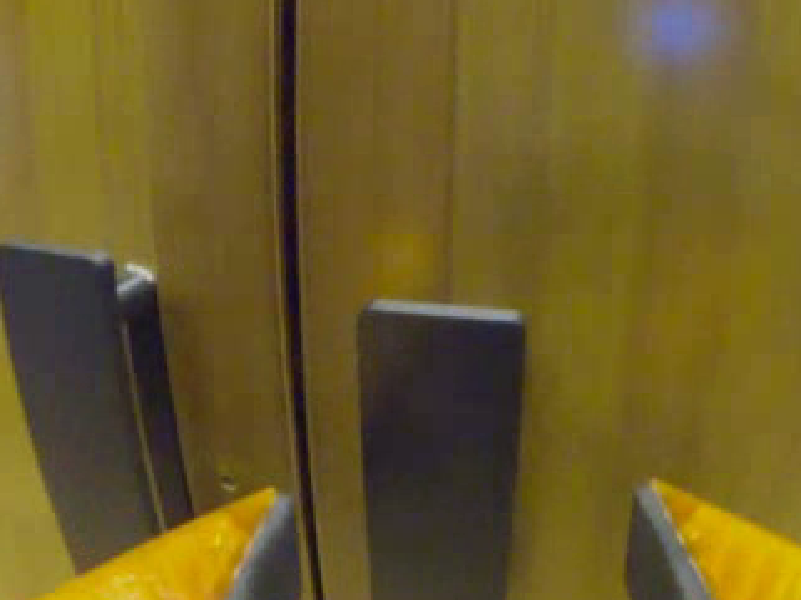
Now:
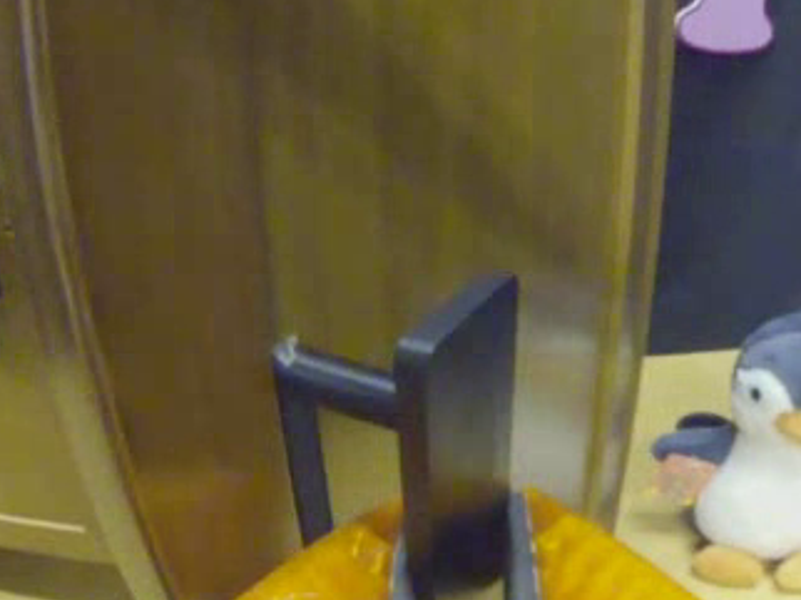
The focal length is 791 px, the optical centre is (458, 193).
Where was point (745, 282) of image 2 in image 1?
out of view
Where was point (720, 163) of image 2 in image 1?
out of view
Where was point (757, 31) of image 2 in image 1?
out of view
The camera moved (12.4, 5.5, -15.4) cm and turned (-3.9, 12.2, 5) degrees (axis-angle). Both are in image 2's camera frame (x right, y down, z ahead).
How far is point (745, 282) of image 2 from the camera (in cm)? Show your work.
Match in image 1: out of view, so can't triangulate
Depth by eye ≈ 99.5 cm
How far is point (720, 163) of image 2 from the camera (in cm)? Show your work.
Match in image 1: out of view, so can't triangulate
Depth by eye ≈ 94.1 cm
